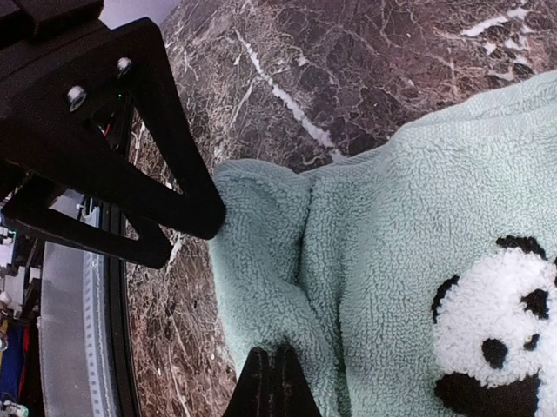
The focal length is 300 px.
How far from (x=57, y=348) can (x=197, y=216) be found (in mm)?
487

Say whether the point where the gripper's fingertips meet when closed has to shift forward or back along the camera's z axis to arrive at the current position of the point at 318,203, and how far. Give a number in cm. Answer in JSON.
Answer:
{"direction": "forward", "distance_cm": 1.8}

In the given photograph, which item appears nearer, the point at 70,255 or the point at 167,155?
the point at 167,155

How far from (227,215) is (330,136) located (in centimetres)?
6.7

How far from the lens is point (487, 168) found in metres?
0.07

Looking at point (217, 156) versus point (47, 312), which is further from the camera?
point (47, 312)

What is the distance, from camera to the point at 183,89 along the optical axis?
26.5cm

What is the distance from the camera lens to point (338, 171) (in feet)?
0.37

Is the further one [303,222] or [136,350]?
[136,350]

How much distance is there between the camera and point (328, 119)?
0.473ft

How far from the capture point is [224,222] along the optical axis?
10.9cm

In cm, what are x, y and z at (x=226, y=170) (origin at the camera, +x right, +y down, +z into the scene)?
(-1.8, -1.6, 12.3)

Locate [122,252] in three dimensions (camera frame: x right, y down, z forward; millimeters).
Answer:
(-64, 19, 117)

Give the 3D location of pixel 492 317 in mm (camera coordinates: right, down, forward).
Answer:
(61, 30, 63)

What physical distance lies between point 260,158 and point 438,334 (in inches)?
5.05

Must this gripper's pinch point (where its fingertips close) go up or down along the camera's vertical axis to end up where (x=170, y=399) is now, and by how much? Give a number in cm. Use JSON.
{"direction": "down", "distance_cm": 7.8}

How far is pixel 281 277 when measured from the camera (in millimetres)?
106

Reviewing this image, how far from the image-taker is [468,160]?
7.7cm

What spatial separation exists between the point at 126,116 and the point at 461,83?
0.37 meters

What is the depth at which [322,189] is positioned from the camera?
11.2cm

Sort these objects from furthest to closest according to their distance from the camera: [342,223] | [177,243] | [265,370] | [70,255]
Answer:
[70,255], [177,243], [342,223], [265,370]

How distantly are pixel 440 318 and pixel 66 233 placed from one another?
0.14 meters

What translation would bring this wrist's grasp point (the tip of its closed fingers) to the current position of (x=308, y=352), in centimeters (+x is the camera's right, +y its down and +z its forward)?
(1.2, -0.5, -0.4)

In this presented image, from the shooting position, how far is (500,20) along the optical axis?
0.09 meters

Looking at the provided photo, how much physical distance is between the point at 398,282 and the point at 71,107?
10.4cm

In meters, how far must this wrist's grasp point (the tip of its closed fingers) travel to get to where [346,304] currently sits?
0.03

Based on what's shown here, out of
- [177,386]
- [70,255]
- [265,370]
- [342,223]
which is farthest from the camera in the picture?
[70,255]
